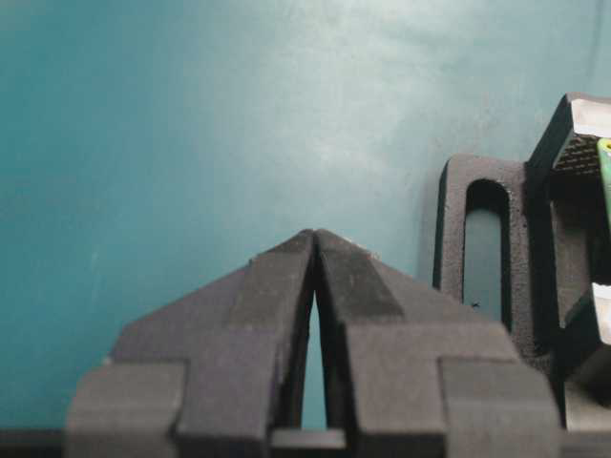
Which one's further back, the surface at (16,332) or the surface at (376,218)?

surface at (376,218)

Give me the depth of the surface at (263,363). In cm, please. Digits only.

7.4

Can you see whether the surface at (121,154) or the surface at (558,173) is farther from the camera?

surface at (121,154)

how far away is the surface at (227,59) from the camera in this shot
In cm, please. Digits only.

30.0

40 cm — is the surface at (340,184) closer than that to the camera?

yes

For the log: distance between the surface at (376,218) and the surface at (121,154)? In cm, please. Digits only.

11.2

